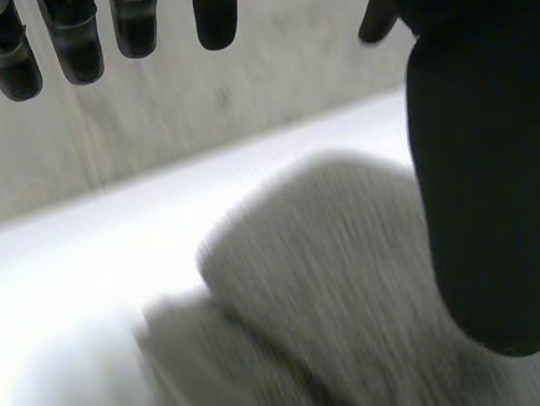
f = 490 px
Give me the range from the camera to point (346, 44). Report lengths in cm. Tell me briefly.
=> Point (346, 44) is at a depth of 82.2 cm.
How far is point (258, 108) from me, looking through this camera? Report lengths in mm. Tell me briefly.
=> From the lens, point (258, 108) is about 754 mm away.
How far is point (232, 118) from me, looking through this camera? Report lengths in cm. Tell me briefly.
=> From where the picture was taken, point (232, 118) is about 73.4 cm away.
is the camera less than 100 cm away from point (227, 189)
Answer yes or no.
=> Yes.
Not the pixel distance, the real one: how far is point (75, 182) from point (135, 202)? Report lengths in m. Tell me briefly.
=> The distance from point (75, 182) to point (135, 202) is 0.117 m.
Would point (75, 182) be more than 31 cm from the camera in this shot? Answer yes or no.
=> Yes.
